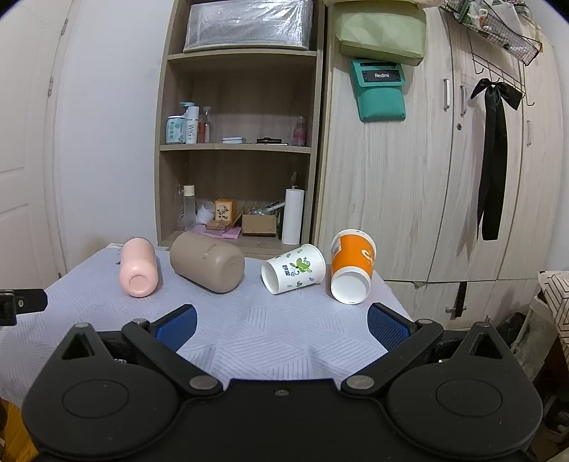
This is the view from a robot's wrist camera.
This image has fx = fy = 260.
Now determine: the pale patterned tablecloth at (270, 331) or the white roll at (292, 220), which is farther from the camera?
The white roll
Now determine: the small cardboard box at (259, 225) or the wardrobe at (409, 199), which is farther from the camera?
The small cardboard box
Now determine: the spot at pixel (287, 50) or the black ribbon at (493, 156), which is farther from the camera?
The spot at pixel (287, 50)
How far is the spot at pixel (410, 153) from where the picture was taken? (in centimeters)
64.7 centimeters
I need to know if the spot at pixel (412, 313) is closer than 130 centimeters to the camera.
Yes
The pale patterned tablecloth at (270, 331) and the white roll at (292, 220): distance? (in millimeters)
570 millimeters
